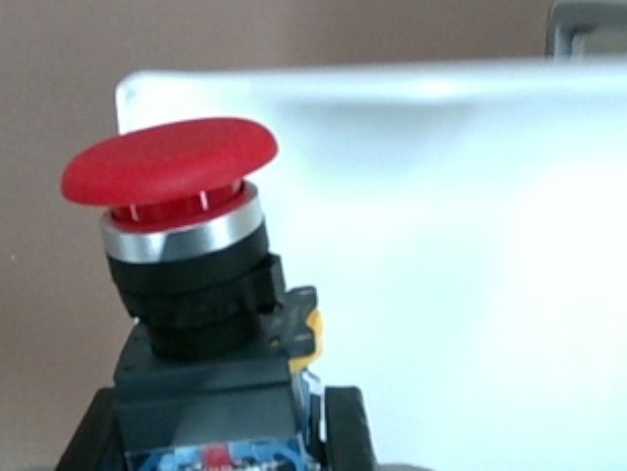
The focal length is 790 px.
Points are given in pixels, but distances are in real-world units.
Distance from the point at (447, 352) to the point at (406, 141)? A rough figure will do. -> 7 centimeters
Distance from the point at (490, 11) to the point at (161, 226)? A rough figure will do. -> 29 centimeters
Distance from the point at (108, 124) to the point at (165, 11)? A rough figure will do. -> 6 centimeters
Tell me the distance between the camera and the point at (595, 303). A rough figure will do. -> 26 centimeters
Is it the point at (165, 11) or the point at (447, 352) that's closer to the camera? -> The point at (447, 352)
